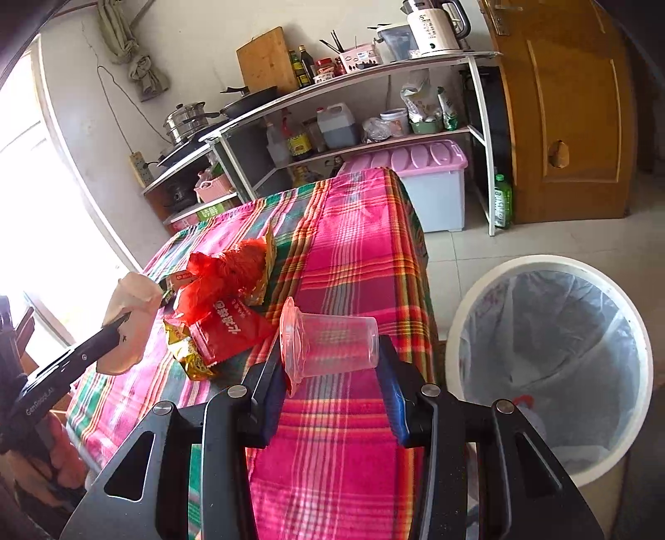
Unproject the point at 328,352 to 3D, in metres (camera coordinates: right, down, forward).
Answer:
(-0.001, 0.033, 0.112)

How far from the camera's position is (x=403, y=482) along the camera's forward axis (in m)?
0.105

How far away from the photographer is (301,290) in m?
0.254

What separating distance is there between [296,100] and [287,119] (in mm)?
319

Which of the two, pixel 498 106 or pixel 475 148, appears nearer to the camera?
pixel 498 106

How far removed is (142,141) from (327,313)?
1691 millimetres

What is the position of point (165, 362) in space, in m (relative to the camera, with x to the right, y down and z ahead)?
(-0.195, 0.098, 0.245)

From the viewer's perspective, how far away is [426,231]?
1042 millimetres

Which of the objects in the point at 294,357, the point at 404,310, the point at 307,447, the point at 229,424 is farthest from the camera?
the point at 404,310

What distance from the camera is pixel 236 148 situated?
983mm

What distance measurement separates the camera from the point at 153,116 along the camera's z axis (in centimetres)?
110.8

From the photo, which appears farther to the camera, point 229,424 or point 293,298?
point 293,298

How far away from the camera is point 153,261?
52.7cm

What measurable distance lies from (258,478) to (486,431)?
14.5 cm

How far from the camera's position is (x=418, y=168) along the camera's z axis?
83.7 cm

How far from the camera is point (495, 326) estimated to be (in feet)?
0.869

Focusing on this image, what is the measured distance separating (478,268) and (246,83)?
1421 millimetres
